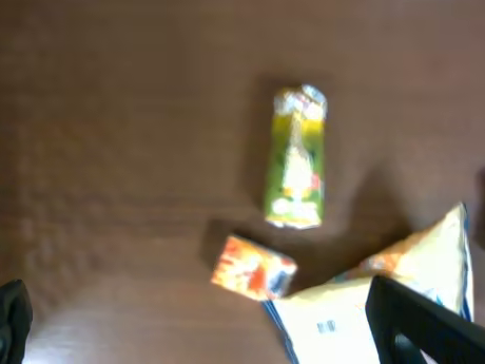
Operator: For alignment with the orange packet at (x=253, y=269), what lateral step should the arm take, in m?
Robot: right by 0.054m
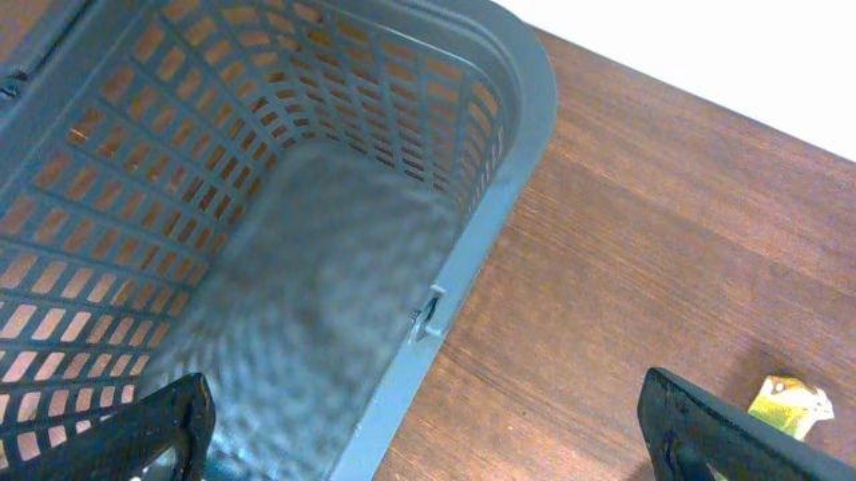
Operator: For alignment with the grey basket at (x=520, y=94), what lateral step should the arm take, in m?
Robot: right by 0.046m
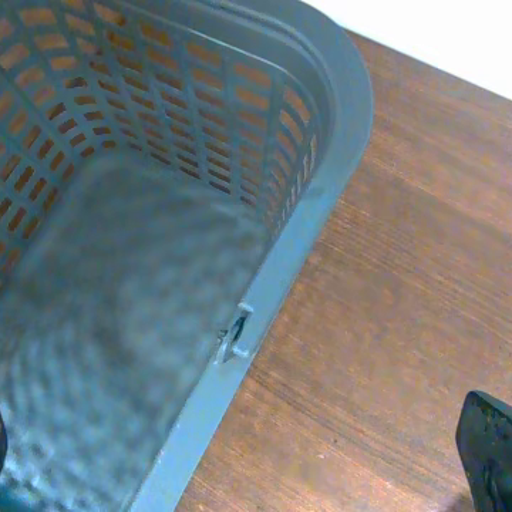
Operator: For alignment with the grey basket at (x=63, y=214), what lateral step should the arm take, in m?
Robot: left by 0.185m
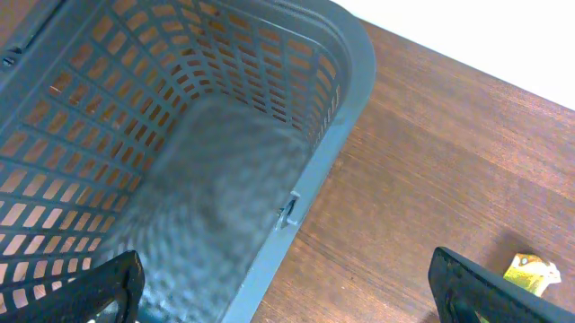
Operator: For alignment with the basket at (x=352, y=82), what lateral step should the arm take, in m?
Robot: right by 0.045m
